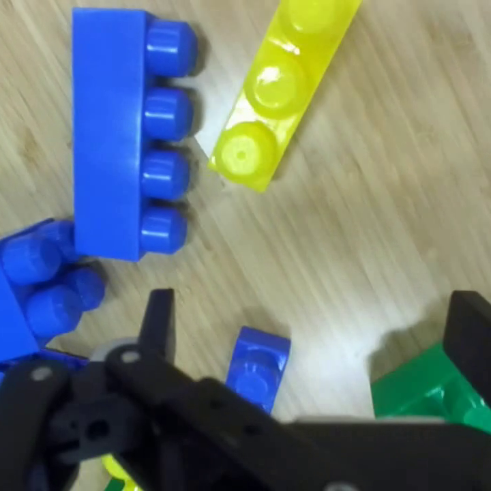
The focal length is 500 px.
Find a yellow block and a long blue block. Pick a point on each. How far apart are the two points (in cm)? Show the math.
Yellow block: at (286, 96), depth ≈ 21.3 cm
Long blue block: at (109, 137), depth ≈ 26.1 cm
Gap across the image ≈ 8.6 cm
Depth gap = 26.1 - 21.3 = 4.8 cm
Total distance = √(gap across the image² + depth gap²) = √(8.6² + 4.8²) = 9.8 cm
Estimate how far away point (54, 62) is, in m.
0.285
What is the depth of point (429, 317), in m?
0.284
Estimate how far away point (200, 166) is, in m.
0.289
